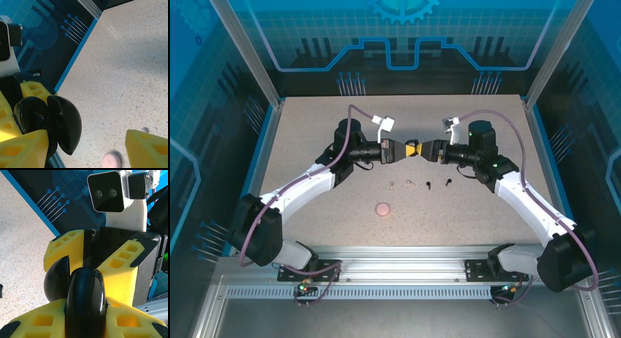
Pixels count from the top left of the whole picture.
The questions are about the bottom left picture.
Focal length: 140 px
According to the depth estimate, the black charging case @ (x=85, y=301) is 64 millimeters from the camera.
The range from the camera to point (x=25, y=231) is 517 millimeters.
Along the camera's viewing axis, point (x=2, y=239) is 414 millimeters out.
